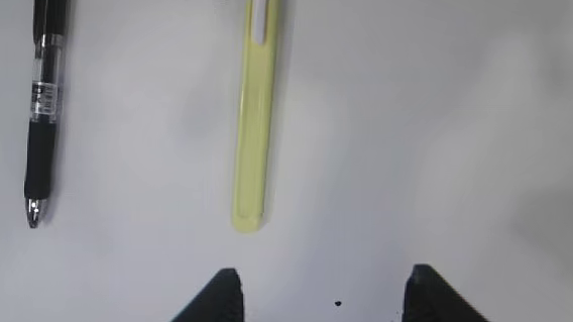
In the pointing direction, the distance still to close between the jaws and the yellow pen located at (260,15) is 6 inches.
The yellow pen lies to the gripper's left.
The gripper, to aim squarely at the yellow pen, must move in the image up.
